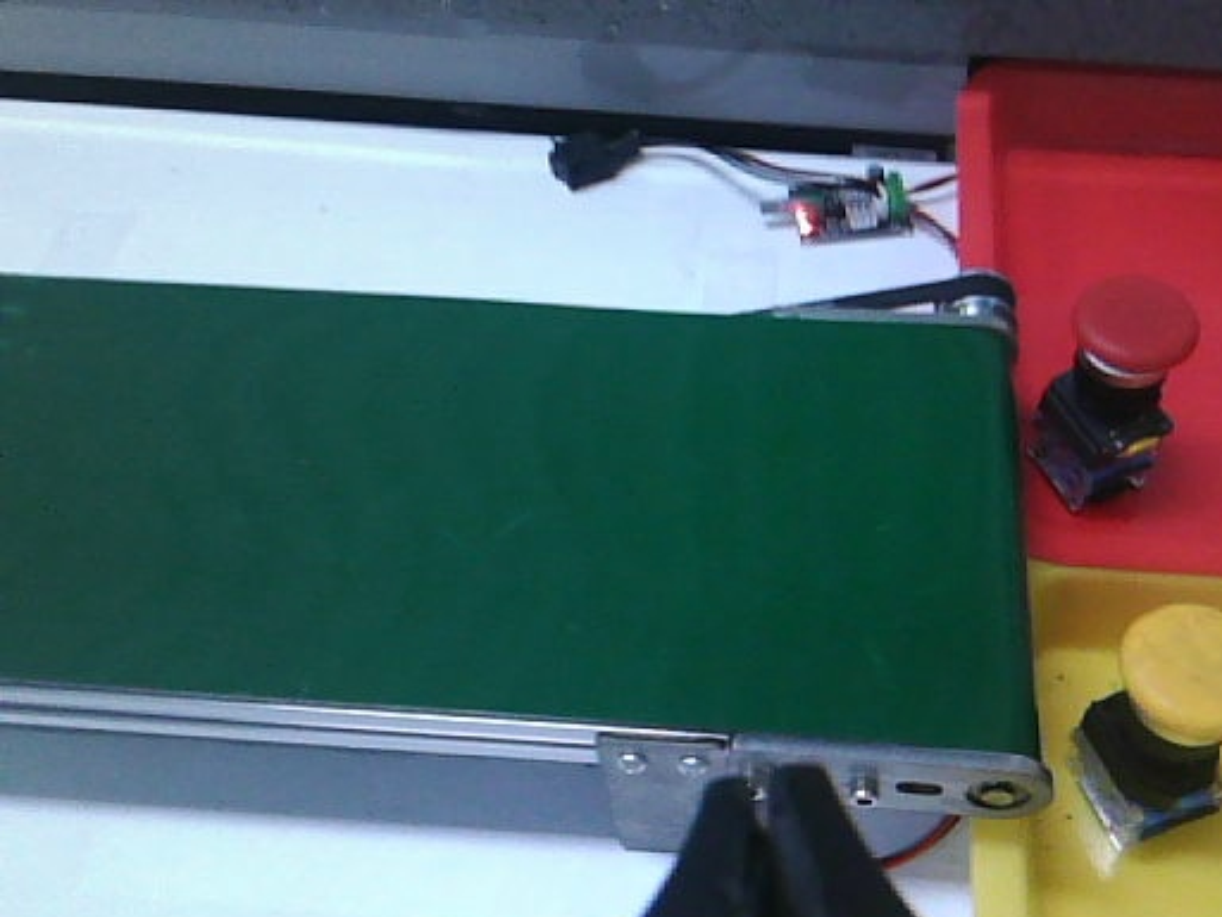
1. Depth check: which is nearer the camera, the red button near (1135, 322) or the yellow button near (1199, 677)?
yellow button
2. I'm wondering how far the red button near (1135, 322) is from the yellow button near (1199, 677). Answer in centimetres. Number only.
12.2
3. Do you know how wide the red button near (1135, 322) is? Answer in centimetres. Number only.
3.6
